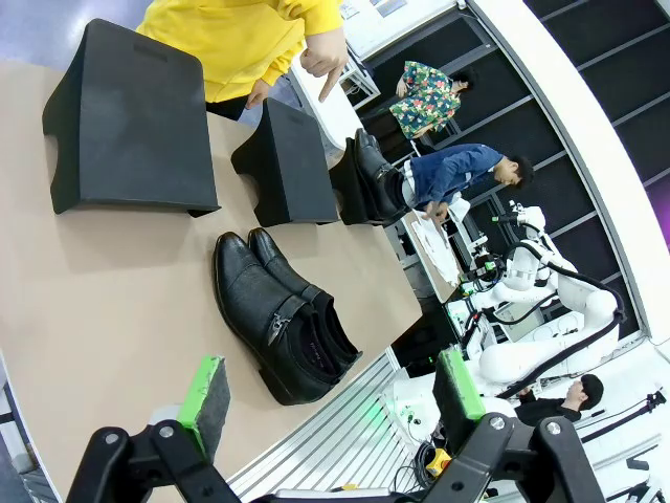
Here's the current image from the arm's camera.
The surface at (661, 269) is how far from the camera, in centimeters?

about 344.6 centimeters

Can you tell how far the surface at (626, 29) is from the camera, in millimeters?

about 3311 millimeters

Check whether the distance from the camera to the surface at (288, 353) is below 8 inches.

no

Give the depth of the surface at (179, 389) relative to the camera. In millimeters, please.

about 392 millimeters

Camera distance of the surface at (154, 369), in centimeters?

about 37.7 centimeters

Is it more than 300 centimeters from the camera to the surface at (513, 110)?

yes

